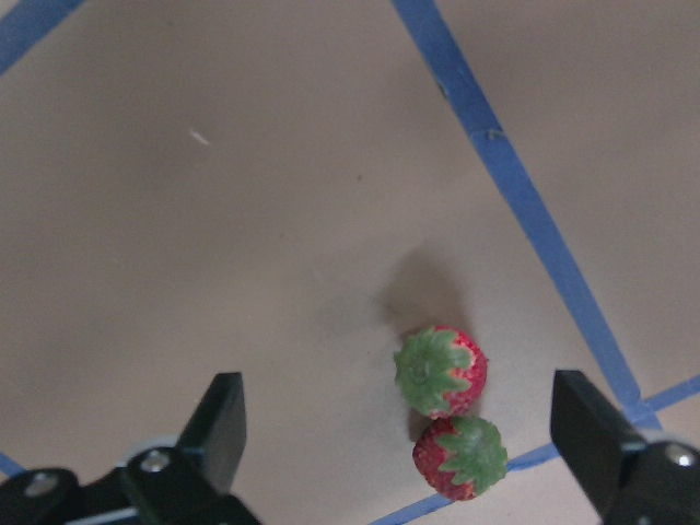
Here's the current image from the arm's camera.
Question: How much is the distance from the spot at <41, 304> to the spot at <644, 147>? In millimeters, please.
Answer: Roughly 210 mm

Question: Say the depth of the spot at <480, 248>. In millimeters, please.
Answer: Roughly 175 mm

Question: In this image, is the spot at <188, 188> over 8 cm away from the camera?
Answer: Yes

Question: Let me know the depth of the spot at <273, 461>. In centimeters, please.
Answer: Roughly 22.0 cm

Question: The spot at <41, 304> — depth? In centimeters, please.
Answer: Roughly 18.2 cm

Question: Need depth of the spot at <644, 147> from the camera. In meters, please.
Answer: Roughly 0.159 m

